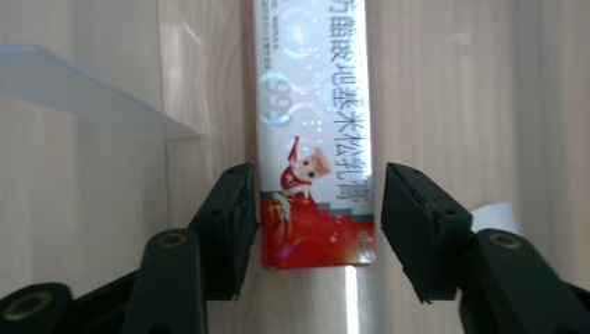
Question: What's the z-distance of point <468, 240> from the camera? Say it as you would aloud.
Answer: seven centimetres

Question: How far off is point <441, 231> from point <445, 317>? Say it as you would aloud.
Answer: nine centimetres

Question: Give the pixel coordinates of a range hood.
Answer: not visible

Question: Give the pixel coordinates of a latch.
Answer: not in this picture

Question: what depth is the red box at
Say it as you would aloud.
Answer: ten centimetres

